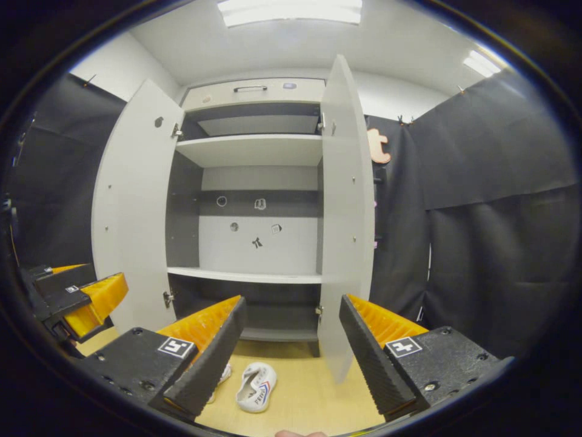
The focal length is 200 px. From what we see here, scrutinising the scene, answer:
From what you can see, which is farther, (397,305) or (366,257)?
(397,305)

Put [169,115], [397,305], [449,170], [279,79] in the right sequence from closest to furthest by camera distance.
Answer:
[169,115] → [279,79] → [449,170] → [397,305]

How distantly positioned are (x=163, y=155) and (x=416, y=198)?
1.267 m

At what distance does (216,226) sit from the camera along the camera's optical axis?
76.8 cm

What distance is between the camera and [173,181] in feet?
1.776

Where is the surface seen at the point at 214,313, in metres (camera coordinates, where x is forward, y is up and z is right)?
(0.114, -0.075, -0.053)

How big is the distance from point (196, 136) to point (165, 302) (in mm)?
673

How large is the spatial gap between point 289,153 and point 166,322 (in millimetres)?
753

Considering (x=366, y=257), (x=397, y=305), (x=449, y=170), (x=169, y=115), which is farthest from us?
(x=397, y=305)

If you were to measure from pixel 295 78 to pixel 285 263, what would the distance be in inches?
31.74

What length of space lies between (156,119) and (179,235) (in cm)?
43.9

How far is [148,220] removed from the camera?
1.353ft

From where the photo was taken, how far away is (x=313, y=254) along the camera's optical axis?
76.3 centimetres

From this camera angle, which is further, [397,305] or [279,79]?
[397,305]

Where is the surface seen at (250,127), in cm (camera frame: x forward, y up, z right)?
(69.3, 41.5, -16.1)

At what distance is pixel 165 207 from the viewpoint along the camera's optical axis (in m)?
0.502

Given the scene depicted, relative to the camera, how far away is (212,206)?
77.2 centimetres

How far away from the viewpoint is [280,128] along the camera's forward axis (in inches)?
28.03

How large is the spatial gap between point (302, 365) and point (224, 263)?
542mm

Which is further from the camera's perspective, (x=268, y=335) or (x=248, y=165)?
(x=248, y=165)

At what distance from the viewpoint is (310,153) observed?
64.4 centimetres

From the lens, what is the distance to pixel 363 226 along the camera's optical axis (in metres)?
0.222

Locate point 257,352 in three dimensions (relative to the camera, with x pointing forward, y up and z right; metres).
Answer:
(0.490, -0.500, -0.111)
